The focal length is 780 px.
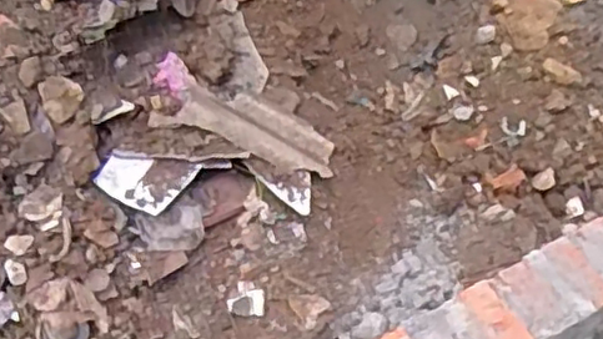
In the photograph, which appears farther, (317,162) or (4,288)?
(317,162)

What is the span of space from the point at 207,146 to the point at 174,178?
9.6cm

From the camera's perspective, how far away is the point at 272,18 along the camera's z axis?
178.9 cm

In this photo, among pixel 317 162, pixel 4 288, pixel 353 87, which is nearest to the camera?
pixel 4 288

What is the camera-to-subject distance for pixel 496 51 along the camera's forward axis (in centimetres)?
185.6

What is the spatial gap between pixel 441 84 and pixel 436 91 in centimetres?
2.2

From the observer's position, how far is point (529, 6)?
6.282ft

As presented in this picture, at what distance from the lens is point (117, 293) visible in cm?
154.9

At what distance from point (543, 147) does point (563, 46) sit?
0.870 feet

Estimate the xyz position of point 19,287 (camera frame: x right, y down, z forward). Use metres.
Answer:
(-0.552, 0.231, 1.510)

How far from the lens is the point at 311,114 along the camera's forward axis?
175.1 cm

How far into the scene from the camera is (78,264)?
1525 millimetres

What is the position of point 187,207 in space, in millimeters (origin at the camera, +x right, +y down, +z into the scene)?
(-231, 78, 1588)

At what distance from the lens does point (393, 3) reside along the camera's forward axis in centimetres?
190.8

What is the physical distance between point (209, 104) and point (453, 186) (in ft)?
1.936

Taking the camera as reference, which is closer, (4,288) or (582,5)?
(4,288)

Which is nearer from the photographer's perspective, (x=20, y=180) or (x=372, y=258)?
(x=20, y=180)

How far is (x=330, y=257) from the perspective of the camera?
1661 millimetres

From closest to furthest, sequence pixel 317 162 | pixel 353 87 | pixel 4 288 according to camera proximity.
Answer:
pixel 4 288 < pixel 317 162 < pixel 353 87

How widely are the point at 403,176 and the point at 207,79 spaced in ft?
1.651

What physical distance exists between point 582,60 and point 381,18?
0.478 m

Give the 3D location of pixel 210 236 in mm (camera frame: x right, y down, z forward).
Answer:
(-188, 138, 1612)

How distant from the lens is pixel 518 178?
1.769m
